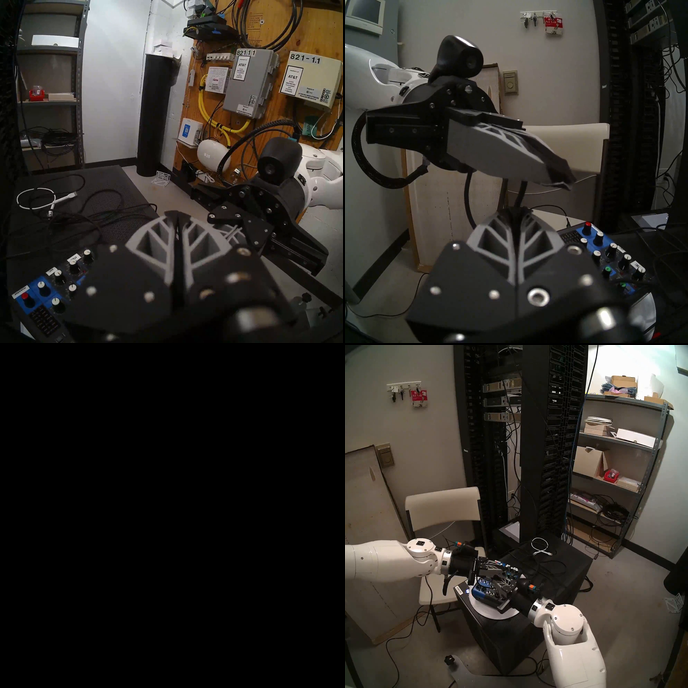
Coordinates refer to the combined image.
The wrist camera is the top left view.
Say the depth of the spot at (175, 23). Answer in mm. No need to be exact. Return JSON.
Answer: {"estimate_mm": 1382}
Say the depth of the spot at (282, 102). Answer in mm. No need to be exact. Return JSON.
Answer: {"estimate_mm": 846}
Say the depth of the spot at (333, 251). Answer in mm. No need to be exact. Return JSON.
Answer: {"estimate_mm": 751}
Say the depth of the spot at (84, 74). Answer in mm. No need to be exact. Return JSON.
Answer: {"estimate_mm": 1347}
